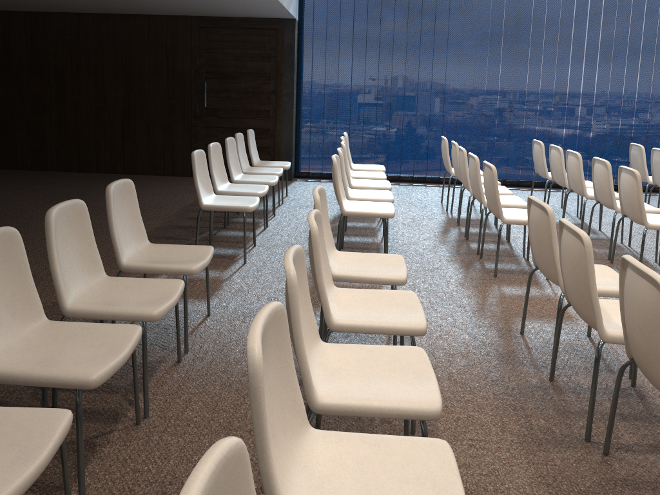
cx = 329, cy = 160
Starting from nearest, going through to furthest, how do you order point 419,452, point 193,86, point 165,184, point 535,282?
point 419,452 → point 535,282 → point 165,184 → point 193,86

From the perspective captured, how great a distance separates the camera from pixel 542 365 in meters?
3.09

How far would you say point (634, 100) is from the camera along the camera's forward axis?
8.55 m

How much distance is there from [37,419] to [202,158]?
337cm

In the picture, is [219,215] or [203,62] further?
[203,62]

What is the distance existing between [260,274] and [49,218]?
7.03 feet

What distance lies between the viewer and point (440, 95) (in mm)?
8685

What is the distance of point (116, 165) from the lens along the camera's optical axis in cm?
885

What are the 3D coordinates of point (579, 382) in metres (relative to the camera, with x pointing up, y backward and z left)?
(-1.15, -2.92, -1.29)

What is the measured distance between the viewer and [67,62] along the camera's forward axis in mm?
8684

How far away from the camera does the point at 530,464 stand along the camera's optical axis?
2.27 metres

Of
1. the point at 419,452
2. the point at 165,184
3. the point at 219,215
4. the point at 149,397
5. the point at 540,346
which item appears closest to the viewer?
the point at 419,452

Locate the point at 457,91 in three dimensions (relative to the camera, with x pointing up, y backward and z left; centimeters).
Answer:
(105, -867, -195)

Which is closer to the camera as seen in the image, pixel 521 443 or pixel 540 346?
pixel 521 443

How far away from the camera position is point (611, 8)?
330 inches

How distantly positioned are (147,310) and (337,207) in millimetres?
4573

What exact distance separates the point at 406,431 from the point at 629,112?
777cm

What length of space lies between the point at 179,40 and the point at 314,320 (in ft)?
23.5

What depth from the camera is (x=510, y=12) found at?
8.46 metres

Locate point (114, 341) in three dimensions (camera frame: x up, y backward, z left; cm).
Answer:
(-71, -221, 84)

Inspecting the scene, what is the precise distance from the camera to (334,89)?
28.8 ft

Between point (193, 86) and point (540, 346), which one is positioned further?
point (193, 86)

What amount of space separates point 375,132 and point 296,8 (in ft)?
7.32
